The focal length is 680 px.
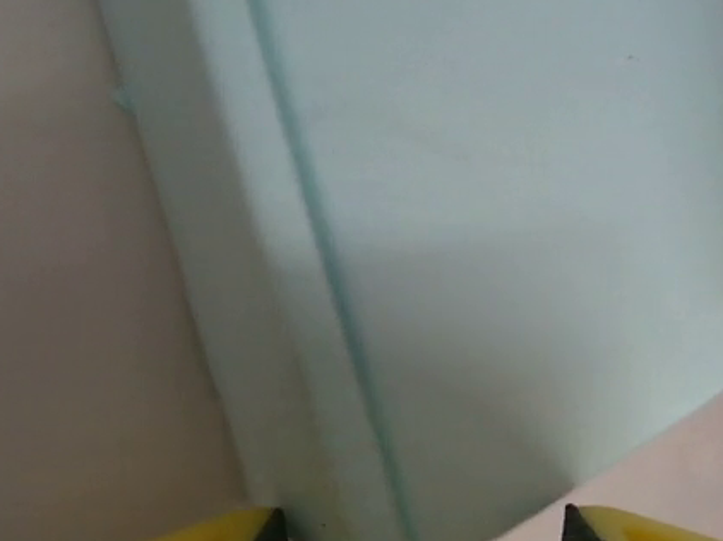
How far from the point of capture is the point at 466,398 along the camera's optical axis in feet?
0.279

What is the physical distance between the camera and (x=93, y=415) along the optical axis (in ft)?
0.324

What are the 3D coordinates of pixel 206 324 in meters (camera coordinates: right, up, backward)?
(-0.022, -0.008, -0.100)

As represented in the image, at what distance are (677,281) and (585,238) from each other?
0.021 meters

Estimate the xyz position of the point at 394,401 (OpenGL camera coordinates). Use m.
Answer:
(0.004, -0.016, -0.080)

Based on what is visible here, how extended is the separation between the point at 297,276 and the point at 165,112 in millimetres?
31

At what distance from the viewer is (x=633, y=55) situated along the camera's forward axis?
9.9 cm

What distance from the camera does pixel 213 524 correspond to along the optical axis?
85mm

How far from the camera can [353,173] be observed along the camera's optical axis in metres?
0.079

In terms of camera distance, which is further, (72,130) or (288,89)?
(72,130)

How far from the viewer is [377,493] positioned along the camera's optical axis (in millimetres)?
79

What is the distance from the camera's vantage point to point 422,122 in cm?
8.3

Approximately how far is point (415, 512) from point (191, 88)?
2.24 inches

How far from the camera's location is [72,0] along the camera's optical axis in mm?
102

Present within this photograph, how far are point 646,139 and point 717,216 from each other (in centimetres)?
2.0

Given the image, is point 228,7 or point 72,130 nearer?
point 228,7

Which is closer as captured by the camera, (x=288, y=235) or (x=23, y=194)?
(x=288, y=235)

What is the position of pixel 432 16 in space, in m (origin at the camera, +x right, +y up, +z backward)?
(0.009, 0.032, -0.084)

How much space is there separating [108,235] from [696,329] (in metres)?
0.092

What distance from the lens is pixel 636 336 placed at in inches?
3.90

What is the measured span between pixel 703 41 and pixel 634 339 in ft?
0.167
